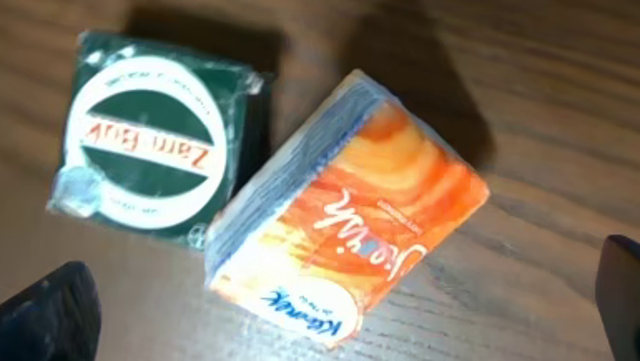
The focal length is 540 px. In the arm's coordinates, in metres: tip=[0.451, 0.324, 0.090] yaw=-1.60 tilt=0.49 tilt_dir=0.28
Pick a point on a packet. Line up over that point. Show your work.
Packet: at (364, 188)
Going straight down, the gripper lands at: (364, 235)
Offset right in the image: about 0.000 m
Offset up in the image: about 0.014 m
Image right, in the arm's axes = (cos(yaw), sin(yaw)) = (cos(-1.60), sin(-1.60)) = (-0.029, -1.000)
Image up, in the arm's axes = (-sin(yaw), cos(yaw)) = (1.000, -0.029)
Move = offset right * image right + offset up * image up = 0.000 * (-0.029, -1.000) + 0.014 * (1.000, -0.029) = (0.014, 0.000) m
Goal = tip + move = (0.451, 0.324) + (0.014, 0.000) = (0.465, 0.324) m
Length of the move = sqrt(0.014^2 + 0.000^2) = 0.014 m
Lined up already (within 0.02 m)? 0.014 < 0.02, so yes
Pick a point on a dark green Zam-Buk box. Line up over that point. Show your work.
Dark green Zam-Buk box: at (162, 102)
Going straight down, the gripper lands at: (364, 235)
Offset right in the image: about -0.067 m
Offset up in the image: about 0.037 m
Image right, in the arm's axes = (cos(yaw), sin(yaw)) = (cos(-1.60), sin(-1.60)) = (-0.029, -1.000)
Image up, in the arm's axes = (-sin(yaw), cos(yaw)) = (1.000, -0.029)
Move = offset right * image right + offset up * image up = -0.067 * (-0.029, -1.000) + 0.037 * (1.000, -0.029) = (0.039, 0.066) m
Goal = tip + move = (0.451, 0.324) + (0.039, 0.066) = (0.490, 0.390) m
Length of the move = sqrt(0.039^2 + 0.066^2) = 0.077 m
Lined up already (within 0.02 m)? 0.077 >= 0.02, so no
